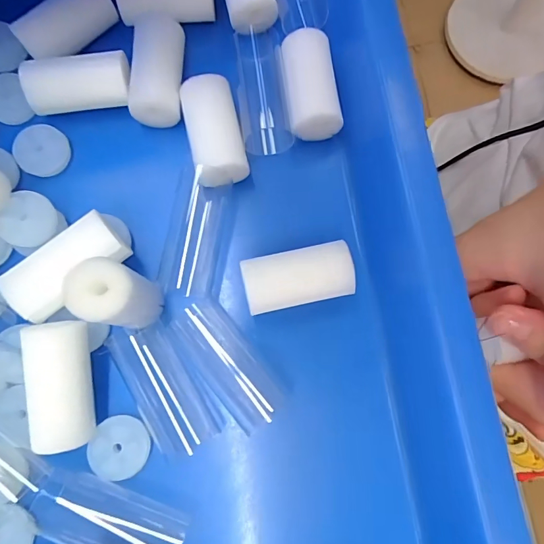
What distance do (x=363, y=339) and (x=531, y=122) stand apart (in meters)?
0.323

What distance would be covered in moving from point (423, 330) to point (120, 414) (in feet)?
0.398

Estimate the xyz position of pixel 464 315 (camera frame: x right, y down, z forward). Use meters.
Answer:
(0.076, 0.017, 0.160)

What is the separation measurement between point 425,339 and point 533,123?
311 millimetres

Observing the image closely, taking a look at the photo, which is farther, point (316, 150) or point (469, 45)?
point (469, 45)

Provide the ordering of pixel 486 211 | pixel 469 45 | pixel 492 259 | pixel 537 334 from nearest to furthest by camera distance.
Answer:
pixel 537 334 < pixel 492 259 < pixel 486 211 < pixel 469 45

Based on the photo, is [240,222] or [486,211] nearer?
[240,222]

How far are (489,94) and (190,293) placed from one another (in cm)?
128.8

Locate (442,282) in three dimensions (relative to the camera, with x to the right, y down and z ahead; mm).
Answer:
(69, 4, 163)

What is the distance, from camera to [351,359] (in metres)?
0.164

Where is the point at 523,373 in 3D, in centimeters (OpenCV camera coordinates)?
(10.3, 4.2, 16.6)

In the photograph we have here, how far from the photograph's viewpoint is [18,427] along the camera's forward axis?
14.4 cm

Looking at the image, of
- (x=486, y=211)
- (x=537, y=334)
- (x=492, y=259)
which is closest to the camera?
(x=537, y=334)

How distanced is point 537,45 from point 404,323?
129.7cm

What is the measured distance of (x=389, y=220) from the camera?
171 mm

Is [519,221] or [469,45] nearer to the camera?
[519,221]

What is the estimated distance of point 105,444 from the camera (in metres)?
0.142

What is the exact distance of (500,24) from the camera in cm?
105.6

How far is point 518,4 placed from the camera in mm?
1024

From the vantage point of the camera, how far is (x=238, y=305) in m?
0.165

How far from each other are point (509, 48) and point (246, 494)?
1.336 meters

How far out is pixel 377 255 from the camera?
0.559 feet

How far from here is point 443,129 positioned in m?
0.438
